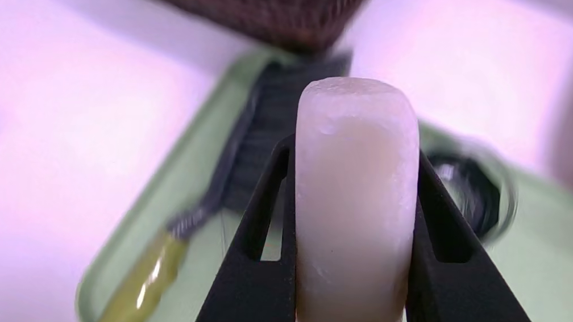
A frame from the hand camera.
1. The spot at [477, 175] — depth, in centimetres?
about 26.5 centimetres
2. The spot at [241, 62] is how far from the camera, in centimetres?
about 35.7 centimetres
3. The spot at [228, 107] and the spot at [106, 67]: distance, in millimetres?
about 133 millimetres
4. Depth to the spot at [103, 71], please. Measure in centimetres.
about 37.0 centimetres
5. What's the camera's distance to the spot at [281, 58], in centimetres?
about 31.9 centimetres
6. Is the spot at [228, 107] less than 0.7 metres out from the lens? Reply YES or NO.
YES
